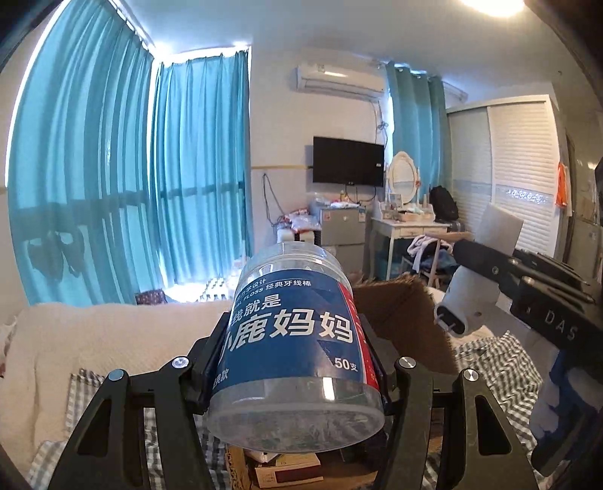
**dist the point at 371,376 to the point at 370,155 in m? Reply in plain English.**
The distance is about 2.25 m.

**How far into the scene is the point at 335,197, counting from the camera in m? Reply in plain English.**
Estimated at 2.06 m.

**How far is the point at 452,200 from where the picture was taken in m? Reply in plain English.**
2.09 m or so.

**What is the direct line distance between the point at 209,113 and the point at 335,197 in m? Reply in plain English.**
I get 1.41 m.

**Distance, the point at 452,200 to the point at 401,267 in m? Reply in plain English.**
They're about 1.14 m apart.

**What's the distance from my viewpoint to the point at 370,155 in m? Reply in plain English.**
Depth: 1.95 m.

